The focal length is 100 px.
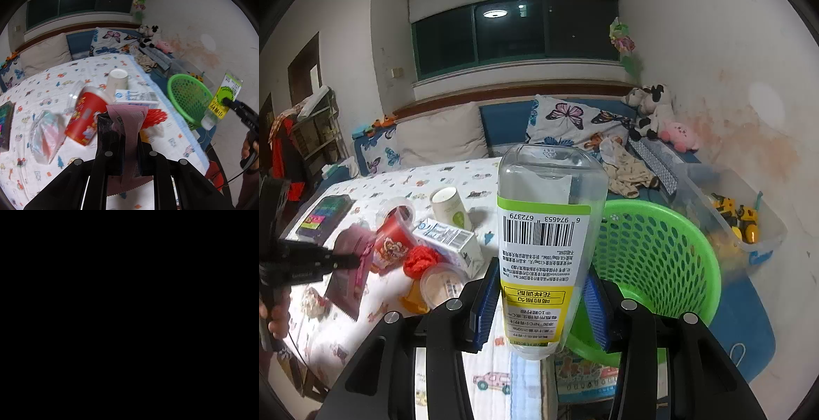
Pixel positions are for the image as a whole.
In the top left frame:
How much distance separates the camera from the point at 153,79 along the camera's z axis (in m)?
0.932

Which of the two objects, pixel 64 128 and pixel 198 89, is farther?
pixel 198 89

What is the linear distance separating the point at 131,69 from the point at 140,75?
5.9 centimetres

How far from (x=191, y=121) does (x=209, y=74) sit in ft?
2.723

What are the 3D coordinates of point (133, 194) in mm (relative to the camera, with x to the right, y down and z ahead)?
(9, 184, 157)

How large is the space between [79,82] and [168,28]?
1333 millimetres

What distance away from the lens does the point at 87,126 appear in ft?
0.592

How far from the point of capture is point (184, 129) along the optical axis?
278mm

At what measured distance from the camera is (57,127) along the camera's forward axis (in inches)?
7.43

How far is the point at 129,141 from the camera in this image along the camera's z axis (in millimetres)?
98

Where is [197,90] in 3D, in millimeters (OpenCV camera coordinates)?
(355, -102, 421)

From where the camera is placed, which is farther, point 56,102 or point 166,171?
point 56,102

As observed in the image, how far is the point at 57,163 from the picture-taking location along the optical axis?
0.538 ft

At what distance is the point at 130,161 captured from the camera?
9.6 centimetres

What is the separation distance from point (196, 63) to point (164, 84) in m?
0.447

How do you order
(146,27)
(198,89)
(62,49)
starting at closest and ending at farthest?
(198,89) < (62,49) < (146,27)

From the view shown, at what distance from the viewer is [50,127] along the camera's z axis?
17.7 cm
